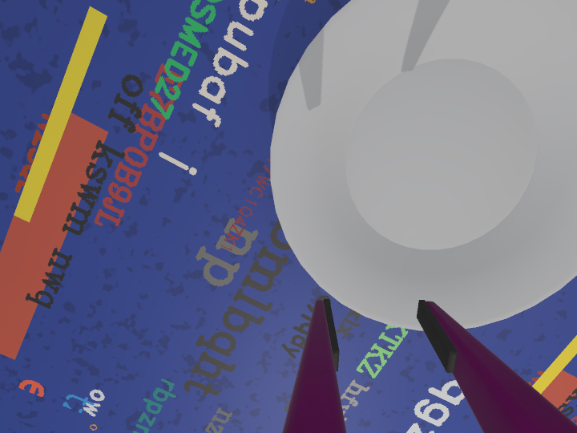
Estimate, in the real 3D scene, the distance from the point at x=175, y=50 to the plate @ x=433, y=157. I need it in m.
About 0.126 m
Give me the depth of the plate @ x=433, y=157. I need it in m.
About 0.176 m
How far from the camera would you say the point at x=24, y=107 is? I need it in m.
About 0.172 m
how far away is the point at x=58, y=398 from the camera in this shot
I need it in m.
About 0.218 m
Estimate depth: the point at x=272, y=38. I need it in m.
About 0.165 m
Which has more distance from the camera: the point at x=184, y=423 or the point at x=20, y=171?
The point at x=184, y=423
